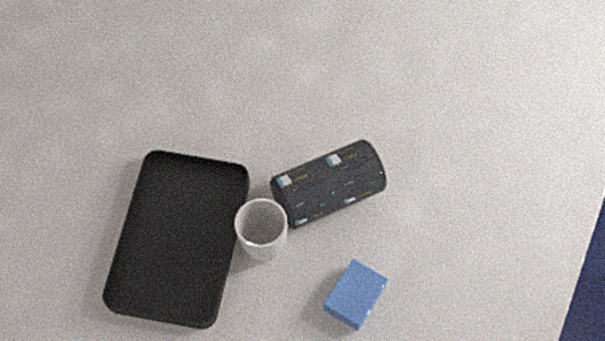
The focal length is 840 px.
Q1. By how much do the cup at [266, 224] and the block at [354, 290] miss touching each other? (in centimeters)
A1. 7.3 centimeters

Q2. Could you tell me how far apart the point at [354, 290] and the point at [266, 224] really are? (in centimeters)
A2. 12.9 centimeters

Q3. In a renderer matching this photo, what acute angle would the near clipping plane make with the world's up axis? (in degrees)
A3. 64°

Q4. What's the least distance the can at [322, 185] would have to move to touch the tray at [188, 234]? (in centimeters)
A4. 2.9 centimeters

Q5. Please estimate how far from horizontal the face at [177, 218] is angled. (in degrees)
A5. 0°

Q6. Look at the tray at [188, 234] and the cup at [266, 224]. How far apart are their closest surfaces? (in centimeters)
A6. 1.1 centimeters

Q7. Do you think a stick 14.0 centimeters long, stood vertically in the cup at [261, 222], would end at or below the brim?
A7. no

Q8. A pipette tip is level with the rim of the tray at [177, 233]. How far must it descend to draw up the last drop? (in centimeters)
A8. 1.8 centimeters

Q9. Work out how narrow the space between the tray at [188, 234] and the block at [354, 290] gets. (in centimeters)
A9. 11.5 centimeters

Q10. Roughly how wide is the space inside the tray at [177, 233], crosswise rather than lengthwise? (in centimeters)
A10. 12.4 centimeters

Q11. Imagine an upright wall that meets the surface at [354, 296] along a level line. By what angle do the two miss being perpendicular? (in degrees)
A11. 0°

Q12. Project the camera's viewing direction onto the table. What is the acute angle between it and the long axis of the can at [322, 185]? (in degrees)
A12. 67°

